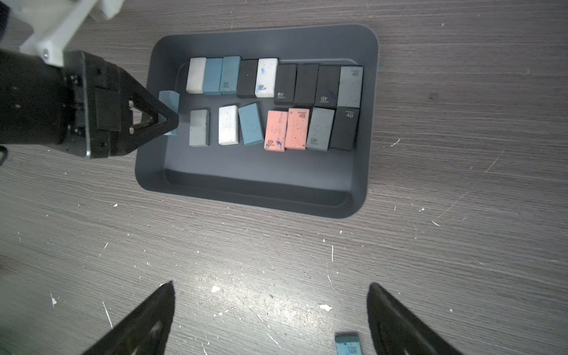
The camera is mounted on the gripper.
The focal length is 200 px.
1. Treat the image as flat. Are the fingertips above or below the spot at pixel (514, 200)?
Below.
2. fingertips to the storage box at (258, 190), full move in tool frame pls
2.4 cm left, 3.8 cm down, 15.8 cm forward.
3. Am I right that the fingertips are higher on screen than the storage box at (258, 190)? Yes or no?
No.
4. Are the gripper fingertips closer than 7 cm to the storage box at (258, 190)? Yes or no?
No.
